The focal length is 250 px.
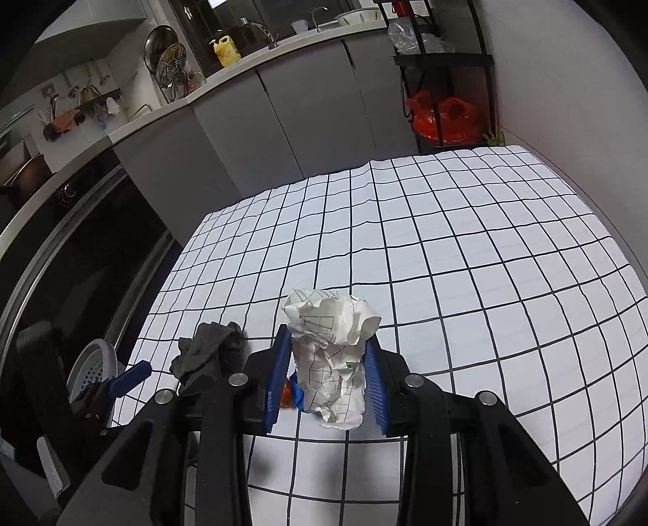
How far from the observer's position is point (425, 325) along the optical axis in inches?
7.41

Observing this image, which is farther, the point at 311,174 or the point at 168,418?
the point at 311,174

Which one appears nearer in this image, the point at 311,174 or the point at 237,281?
the point at 237,281

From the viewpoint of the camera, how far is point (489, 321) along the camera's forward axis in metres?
0.168

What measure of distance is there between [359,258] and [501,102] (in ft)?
2.078

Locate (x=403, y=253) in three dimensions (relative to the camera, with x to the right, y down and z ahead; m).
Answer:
(0.080, -0.023, 0.246)

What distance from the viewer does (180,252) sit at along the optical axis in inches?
30.35

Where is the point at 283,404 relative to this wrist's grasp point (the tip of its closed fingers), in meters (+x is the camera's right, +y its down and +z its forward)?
(-0.033, 0.061, 0.041)

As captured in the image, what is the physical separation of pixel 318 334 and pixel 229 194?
1.164 meters

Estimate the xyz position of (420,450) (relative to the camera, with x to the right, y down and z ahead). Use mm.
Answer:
(23, 42, 46)

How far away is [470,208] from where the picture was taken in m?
0.258

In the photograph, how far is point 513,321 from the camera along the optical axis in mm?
159

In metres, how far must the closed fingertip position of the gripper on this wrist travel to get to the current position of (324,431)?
0.082

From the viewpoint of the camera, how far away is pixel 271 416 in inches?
2.64

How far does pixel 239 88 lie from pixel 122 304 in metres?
0.905

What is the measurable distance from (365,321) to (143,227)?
79.8 centimetres

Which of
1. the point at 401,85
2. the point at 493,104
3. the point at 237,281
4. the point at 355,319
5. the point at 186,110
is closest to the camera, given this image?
the point at 355,319

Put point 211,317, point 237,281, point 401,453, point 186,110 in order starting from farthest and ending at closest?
point 186,110
point 237,281
point 211,317
point 401,453

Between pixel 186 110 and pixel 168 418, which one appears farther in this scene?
pixel 186 110

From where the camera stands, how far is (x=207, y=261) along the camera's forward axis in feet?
1.204

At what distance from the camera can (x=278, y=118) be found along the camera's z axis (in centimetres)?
86.9

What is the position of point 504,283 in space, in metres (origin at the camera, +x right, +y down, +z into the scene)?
(0.161, 0.006, 0.183)

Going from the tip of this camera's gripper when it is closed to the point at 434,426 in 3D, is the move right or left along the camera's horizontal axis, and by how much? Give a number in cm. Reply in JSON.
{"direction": "right", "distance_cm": 2.8}

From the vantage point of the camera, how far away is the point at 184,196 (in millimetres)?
801

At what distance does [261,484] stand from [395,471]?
101mm

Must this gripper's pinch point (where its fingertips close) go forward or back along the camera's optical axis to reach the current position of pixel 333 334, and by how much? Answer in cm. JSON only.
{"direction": "back", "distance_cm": 2.5}

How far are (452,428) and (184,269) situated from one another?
0.429 m
